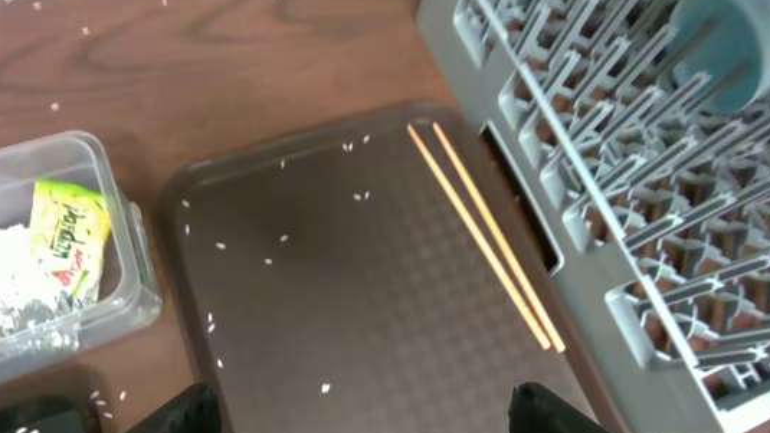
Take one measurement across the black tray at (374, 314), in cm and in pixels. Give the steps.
Real size ≈ 25.6 cm
Edges: (202, 376), (501, 287)
Size in the image = √((501 - 202)² + (376 - 287)²) = 312 px
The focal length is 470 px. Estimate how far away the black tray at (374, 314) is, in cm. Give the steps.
Depth = focal length · real size / size in the image = 470 · 25.6 / 312 = 38.6 cm
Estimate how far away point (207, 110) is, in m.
0.445
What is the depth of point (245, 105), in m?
0.451
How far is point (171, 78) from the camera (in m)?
0.453
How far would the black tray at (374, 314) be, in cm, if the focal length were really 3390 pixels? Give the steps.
Depth = focal length · real size / size in the image = 3390 · 25.6 / 312 = 278.2 cm
